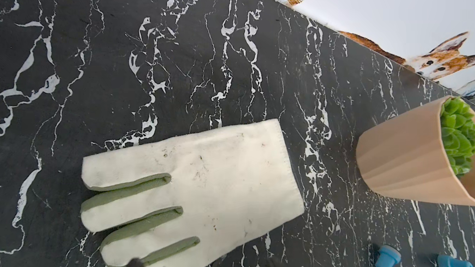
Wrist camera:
Q1. After turning the picture upside down, would the glove end up nearer the top edge than the blue cap @ x=389, y=254?
(A) no (B) yes
A1. (A)

Q2. Would a block dropped immediately to the image-right of the blue cap @ x=389, y=254 crowd the space between the blue cap @ x=389, y=254 and the glove?
(A) no (B) yes
A2. (A)

Q3. To line the blue cap @ x=389, y=254 up horizontally with the glove in the image, which way should it slide, left or right?
(A) left (B) right
A3. (A)

